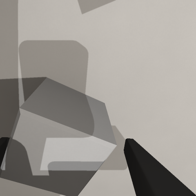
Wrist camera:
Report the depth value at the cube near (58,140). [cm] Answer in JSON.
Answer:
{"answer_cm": 5.2}
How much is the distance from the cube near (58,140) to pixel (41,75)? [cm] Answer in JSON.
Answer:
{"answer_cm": 4.7}
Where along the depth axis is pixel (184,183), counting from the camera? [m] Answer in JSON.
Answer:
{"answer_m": 0.141}
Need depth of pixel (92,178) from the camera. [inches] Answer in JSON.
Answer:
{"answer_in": 5.1}
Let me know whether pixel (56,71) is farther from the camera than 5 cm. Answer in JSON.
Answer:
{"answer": true}
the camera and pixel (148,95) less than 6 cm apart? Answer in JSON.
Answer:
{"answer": false}
